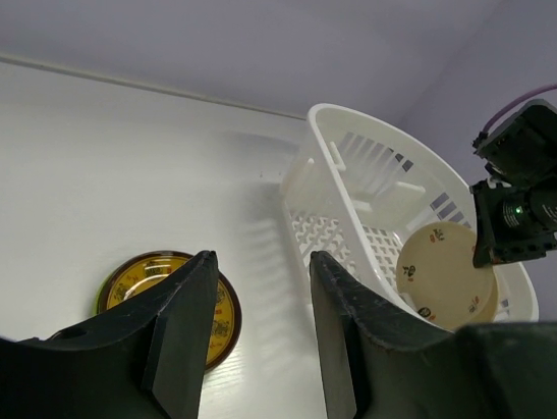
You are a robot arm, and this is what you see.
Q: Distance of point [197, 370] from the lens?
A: 112 millimeters.
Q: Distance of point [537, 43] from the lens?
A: 796 millimeters.
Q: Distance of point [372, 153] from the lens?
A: 697 millimeters.
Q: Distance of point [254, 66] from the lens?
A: 772 millimeters.
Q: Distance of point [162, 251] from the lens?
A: 470 millimeters.
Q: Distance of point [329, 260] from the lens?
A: 129 millimeters.
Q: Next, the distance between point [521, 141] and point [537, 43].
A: 590 millimeters.
